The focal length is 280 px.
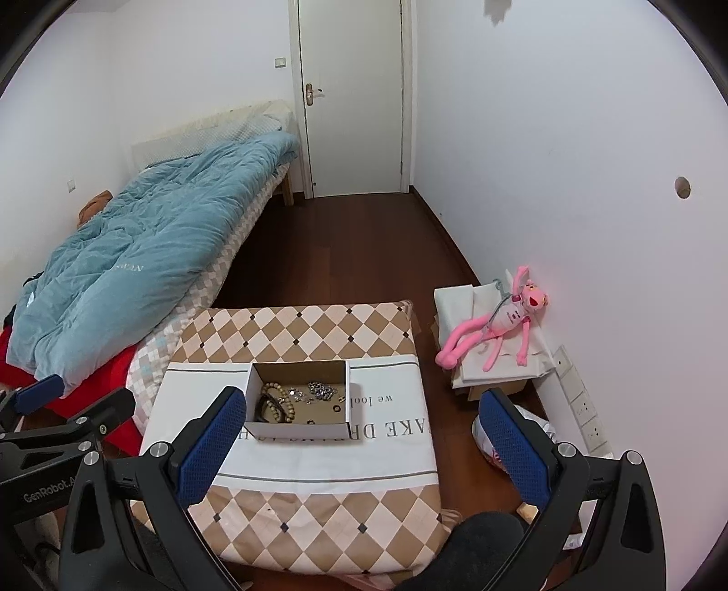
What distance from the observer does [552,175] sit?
2.119 ft

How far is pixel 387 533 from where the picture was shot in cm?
32.1

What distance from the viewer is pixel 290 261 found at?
1.628 metres

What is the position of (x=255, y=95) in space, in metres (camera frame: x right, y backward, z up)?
(-0.844, -1.627, 1.695)

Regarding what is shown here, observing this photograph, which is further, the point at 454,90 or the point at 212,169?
the point at 212,169

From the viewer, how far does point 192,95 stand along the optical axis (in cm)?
149.7

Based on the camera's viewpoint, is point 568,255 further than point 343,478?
Yes

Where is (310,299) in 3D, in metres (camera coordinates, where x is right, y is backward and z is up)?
(-0.258, -1.383, 0.048)

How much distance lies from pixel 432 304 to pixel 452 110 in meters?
1.109

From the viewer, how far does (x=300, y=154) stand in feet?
6.719

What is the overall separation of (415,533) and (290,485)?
8.40 inches

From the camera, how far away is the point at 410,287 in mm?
1431

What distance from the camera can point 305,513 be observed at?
1.132ft

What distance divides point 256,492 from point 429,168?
2059 millimetres

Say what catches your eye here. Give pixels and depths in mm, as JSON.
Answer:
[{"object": "pink plush toy", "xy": [501, 323], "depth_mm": 873}, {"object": "shut door", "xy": [351, 95], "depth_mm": 1730}]

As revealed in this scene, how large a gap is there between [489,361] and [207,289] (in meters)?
0.918

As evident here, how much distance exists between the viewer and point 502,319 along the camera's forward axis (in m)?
0.870
